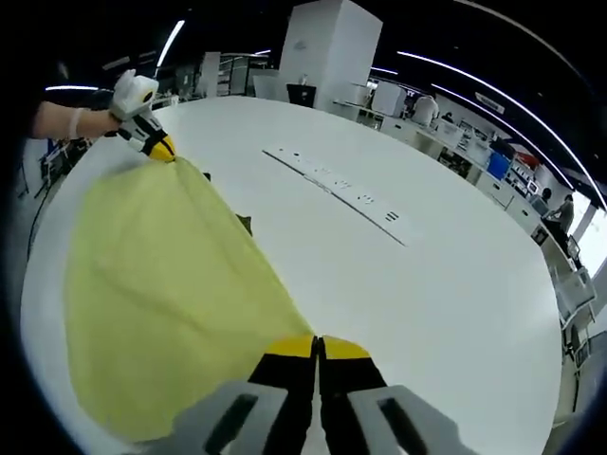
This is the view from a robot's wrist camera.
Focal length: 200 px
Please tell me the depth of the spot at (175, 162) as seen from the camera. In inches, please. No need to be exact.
~10 inches
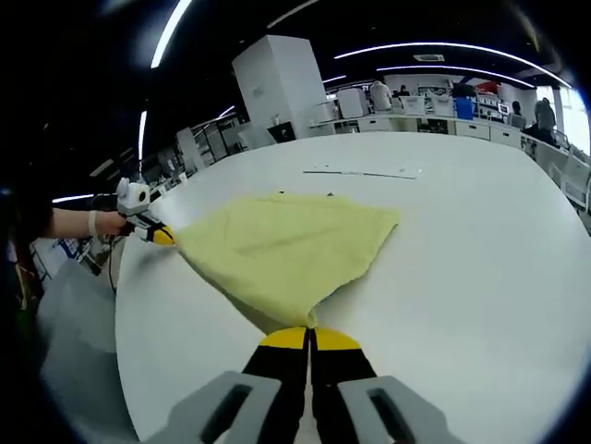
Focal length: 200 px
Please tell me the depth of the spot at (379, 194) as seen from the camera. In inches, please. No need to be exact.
~12 inches
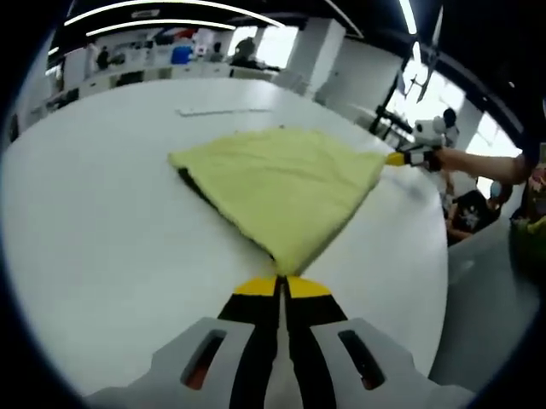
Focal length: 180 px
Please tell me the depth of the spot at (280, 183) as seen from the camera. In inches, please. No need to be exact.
~8 inches
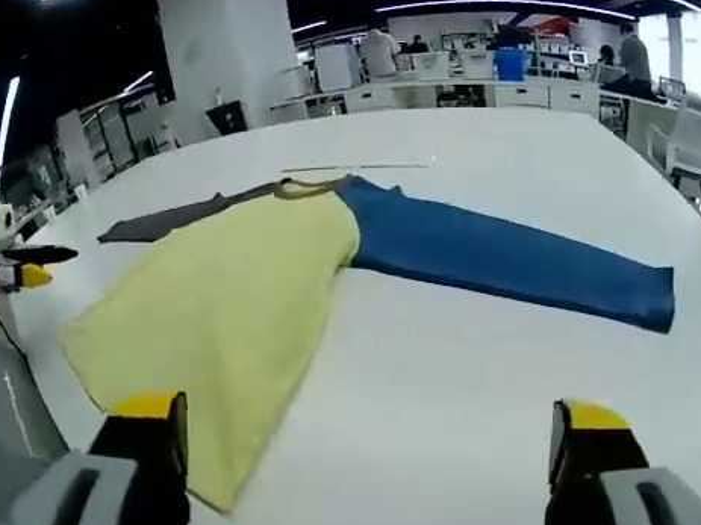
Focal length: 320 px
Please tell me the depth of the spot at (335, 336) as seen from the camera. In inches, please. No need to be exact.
~9 inches
